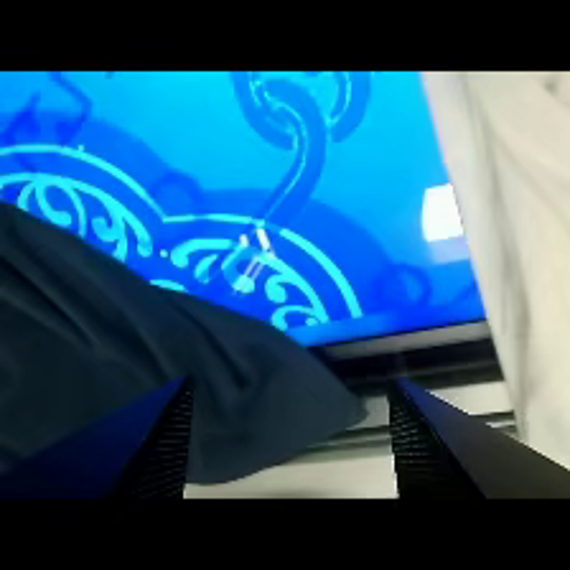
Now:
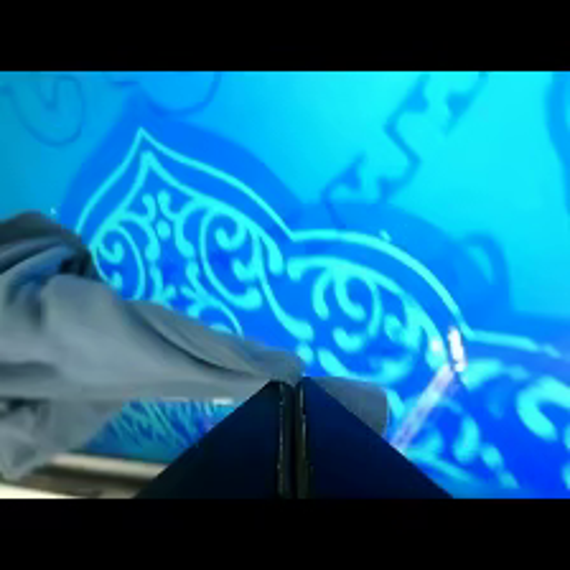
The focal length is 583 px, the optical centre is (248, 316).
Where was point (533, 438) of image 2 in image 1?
[238, 296]
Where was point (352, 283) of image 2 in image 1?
[50, 188]
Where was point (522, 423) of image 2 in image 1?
[228, 285]
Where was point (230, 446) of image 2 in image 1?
on the gripper
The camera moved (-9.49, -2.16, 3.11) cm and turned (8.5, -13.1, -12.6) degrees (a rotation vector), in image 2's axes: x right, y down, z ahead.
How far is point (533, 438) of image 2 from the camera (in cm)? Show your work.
Match in image 1: (238, 296)
Lens distortion: small
Without the rotation = (238, 296) rotated by (-8.5, 13.1, 12.6) degrees = (368, 396)
Parallax in x = 368 − 533 = -165 px
Pixels from centre = 368 − 248 = 120 px
Depth = (focal length × move right − pixels from centre × move ahead) / parallax = (583 × (-9.49) − 120 × 3.11) / (-165) = (-5532.67 − 373.2) / (-165) = -5905.87 / (-165) = 35.8 cm
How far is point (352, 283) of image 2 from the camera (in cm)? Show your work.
Match in image 1: (50, 188)
Lens distortion: small
Without the rotation = (50, 188) rotated by (-8.5, 13.1, 12.6) degrees = (213, 257)
Parallax in x = 213 − 352 = -139 px
Pixels from centre = 213 − 248 = -35 px
Depth = (focal length × move right − pixels from centre × move ahead) / parallax = (583 × (-9.49) − (-35) × 3.11) / (-139) = (-5532.67 − (-108.85)) / (-139) = -5423.82 / (-139) = 39.0 cm
